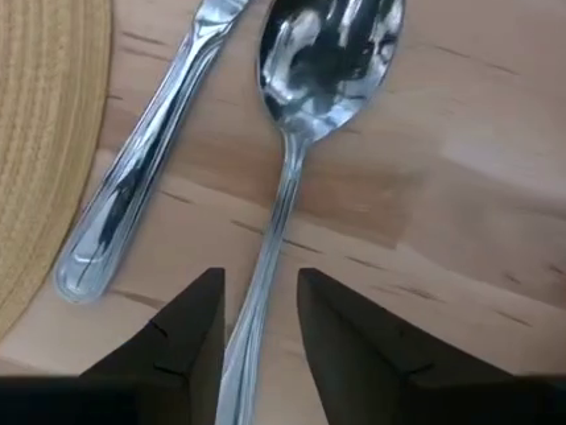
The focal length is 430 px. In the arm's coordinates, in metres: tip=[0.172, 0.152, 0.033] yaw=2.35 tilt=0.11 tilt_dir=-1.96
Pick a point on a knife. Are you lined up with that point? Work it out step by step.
Knife: at (152, 141)
Going straight down, the gripper lands at: (257, 234)
Gap right in the image ≈ -0.036 m
Gap up in the image ≈ 0.031 m
Image right, in the arm's axes = (cos(yaw), sin(yaw)) = (cos(2.35), sin(2.35)) = (-0.703, 0.711)
Image up, in the arm's axes = (-sin(yaw), cos(yaw)) = (-0.711, -0.703)
Move = gap right · image right + gap up · image up = -0.036 · (-0.703, 0.711) + 0.031 · (-0.711, -0.703) = (0.003, -0.047) m
New position = tip + move = (0.172, 0.152) + (0.003, -0.047) = (0.175, 0.105) m
Length of the move = √(0.003² + (-0.047)²) = 0.047 m
Lined up (within 0.02 m)? 0.047 ≥ 0.02, so no
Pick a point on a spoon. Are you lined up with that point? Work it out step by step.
Spoon: at (323, 50)
Going straight down, the gripper lands at: (257, 234)
Gap right in the image ≈ 0.018 m
Gap up in the image ≈ 0.060 m
Image right, in the arm's axes = (cos(yaw), sin(yaw)) = (cos(2.35), sin(2.35)) = (-0.703, 0.711)
Image up, in the arm's axes = (-sin(yaw), cos(yaw)) = (-0.711, -0.703)
Move = gap right · image right + gap up · image up = 0.018 · (-0.703, 0.711) + 0.060 · (-0.711, -0.703) = (-0.055, -0.029) m
New position = tip + move = (0.172, 0.152) + (-0.055, -0.029) = (0.117, 0.123) m
Length of the move = √((-0.055)² + (-0.029)²) = 0.062 m
Lined up (within 0.02 m)? 0.062 ≥ 0.02, so no
